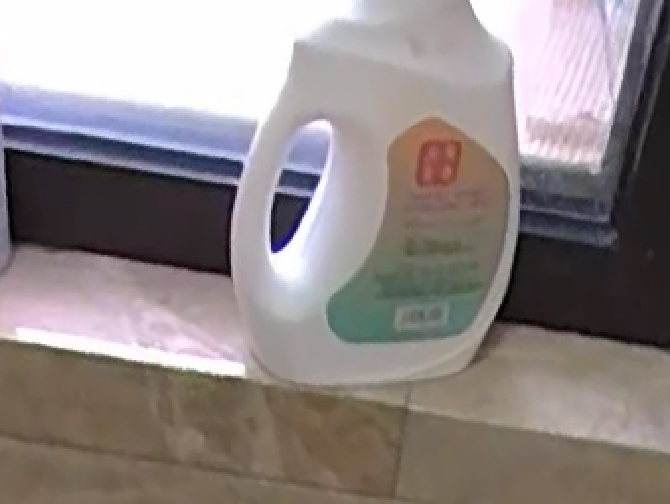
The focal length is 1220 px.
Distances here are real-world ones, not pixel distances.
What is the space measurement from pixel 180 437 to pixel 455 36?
31.1cm

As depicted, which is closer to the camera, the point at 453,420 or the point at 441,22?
the point at 441,22

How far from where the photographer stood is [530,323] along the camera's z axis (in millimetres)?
838

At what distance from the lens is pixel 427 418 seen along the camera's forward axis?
76.9 cm

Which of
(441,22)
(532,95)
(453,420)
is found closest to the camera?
(441,22)

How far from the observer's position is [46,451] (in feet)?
2.67

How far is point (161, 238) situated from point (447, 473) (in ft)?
0.97

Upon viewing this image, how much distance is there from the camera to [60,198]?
0.89 m

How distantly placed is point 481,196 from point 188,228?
0.26m

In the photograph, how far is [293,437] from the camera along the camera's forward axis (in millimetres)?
788

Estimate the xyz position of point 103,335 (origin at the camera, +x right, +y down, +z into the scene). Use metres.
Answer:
(-0.156, 0.056, 0.828)

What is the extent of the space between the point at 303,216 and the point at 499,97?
160 mm

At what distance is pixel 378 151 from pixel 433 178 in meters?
0.05

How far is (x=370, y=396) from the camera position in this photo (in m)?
0.77

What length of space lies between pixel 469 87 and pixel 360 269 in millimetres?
126

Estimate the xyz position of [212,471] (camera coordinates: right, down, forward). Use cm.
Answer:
(-8.2, 14.6, 80.7)

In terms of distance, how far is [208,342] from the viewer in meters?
0.83

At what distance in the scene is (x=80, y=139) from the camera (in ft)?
2.81

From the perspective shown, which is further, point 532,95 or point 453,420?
point 532,95

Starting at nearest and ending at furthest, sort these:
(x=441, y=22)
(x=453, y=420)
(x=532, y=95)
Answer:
(x=441, y=22), (x=453, y=420), (x=532, y=95)

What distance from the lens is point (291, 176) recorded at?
79.8 cm

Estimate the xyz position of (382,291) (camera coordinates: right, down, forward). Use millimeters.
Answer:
(29, 24, 739)
